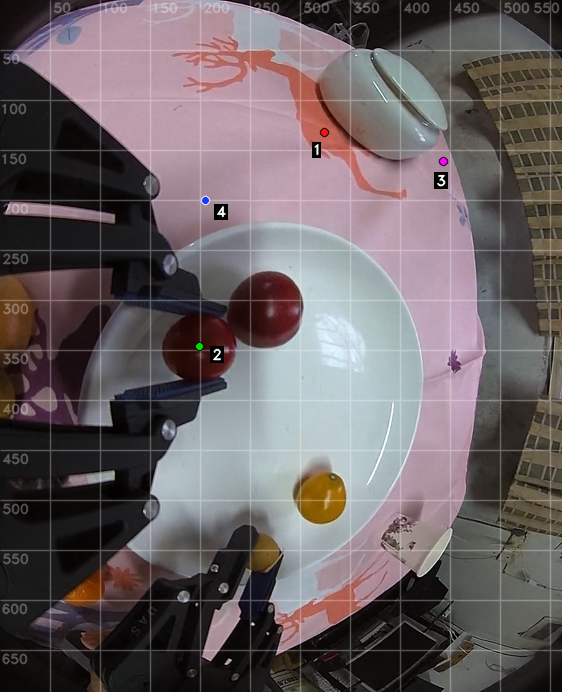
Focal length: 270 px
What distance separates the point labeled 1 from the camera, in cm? roughly 17.7 centimeters
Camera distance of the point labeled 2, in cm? roughly 10.0 centimeters
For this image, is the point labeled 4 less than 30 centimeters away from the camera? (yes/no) yes
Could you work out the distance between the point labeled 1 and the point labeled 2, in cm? roughly 21.5 centimeters
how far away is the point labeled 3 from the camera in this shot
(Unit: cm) roughly 28.2 centimeters
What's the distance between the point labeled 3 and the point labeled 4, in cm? roughly 37.8 centimeters
